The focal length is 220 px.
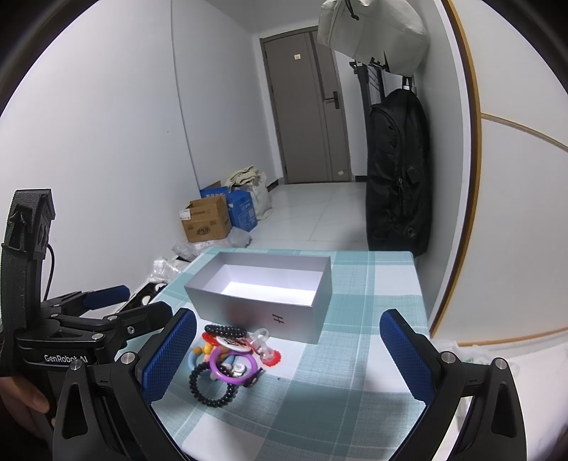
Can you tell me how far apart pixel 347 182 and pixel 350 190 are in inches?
12.87

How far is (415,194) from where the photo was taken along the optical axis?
424mm

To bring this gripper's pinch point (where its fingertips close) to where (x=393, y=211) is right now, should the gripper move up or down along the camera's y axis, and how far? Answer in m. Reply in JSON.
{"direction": "up", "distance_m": 0.119}

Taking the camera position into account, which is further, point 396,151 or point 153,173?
point 153,173

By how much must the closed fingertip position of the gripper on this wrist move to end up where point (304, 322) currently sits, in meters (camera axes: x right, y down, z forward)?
(0.014, 0.044, 0.093)

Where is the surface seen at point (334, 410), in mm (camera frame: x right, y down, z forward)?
(42, 154, 159)

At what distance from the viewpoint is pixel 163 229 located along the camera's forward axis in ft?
3.782

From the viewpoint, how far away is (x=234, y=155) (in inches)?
70.52

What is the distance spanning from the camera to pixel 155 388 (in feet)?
0.186

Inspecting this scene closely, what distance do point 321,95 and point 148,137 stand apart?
189.6cm

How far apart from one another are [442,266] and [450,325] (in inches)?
6.87

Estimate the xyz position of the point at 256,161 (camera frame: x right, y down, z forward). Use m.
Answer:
(-0.343, -0.899, 2.176)

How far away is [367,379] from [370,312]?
9.8cm

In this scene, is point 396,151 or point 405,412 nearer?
point 405,412

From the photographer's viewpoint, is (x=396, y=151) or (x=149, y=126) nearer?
(x=396, y=151)

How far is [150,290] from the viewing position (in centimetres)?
100.7

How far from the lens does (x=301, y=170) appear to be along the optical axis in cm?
258.5

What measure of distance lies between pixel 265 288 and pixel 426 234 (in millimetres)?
406

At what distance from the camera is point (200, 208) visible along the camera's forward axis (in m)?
1.172

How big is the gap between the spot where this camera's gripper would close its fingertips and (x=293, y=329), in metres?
0.119

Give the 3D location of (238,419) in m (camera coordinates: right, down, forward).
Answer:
(-0.050, 0.170, 0.160)

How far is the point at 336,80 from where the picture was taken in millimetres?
1855

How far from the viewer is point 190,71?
110.1 centimetres

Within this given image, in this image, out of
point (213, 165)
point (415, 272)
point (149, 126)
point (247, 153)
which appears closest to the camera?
point (415, 272)

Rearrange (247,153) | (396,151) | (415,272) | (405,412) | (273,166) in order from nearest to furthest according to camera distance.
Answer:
(405,412)
(415,272)
(396,151)
(247,153)
(273,166)

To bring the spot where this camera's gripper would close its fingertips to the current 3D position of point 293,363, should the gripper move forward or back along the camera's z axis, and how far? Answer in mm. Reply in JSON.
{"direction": "forward", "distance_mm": 89}

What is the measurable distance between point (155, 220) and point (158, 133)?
1.741ft
